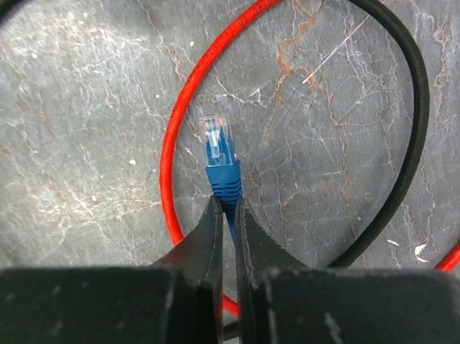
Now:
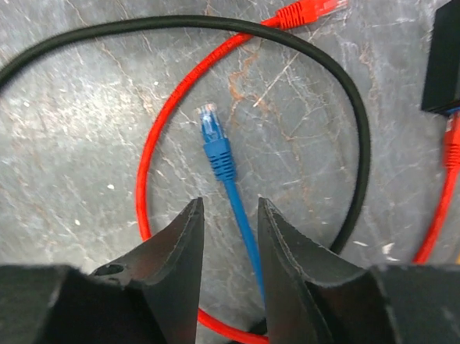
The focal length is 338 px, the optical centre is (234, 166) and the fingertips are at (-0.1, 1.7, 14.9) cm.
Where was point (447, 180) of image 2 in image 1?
out of view
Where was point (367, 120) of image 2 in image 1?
[428, 111]
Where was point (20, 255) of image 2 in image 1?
[31, 228]
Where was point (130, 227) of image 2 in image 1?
[152, 207]
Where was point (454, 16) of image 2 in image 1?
out of view
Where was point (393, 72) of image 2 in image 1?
out of view
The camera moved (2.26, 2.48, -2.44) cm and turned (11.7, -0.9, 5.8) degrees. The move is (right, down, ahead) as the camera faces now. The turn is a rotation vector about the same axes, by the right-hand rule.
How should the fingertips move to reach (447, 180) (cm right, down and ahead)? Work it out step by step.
Match in image 1: out of view, so can't triangulate
Depth ≈ 19.9 cm
Right of the camera = (x - centre x) × depth / focal length = (447 - 234) × 19.9 / 338 = 12.5 cm
Down from the camera = (y - centre y) × depth / focal length = (180 - 166) × 19.9 / 338 = 0.8 cm
Offset = (right, down, depth) - fingertips = (12.5, 0.8, 19.9) - (-0.1, 1.7, 14.9) = (12.6, -0.9, 5.0) cm
Between the fingers? no
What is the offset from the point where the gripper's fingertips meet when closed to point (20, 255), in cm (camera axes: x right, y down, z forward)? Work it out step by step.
Match in image 1: (31, 228)
Lens distortion: small
Without the rotation = (31, 228) rotated by (-11.7, 0.9, -5.8) degrees = (36, 324)
Shift in y = 324 - 255 = 69 px
Pixels from centre = 324 - 166 = 158 px
Depth = (focal length × move down - pixels from centre × move ahead) / shift = (338 × 2.48 - 158 × (-2.44)) / 69 = (838.24 - (-385.52)) / 69 = 1223.76 / 69 = 17.7 cm
Right of the camera = (x - centre x) × depth / focal length = (20 - 234) × 17.7 / 338 = -11.2 cm
Down from the camera = (y - centre y) × depth / focal length = (255 - 166) × 17.7 / 338 = 4.7 cm
Offset = (right, down, depth) - fingertips = (-11.2, 4.7, 17.7) - (-0.1, 1.7, 14.9) = (-11.1, 3.0, 2.8) cm
Between the fingers? no
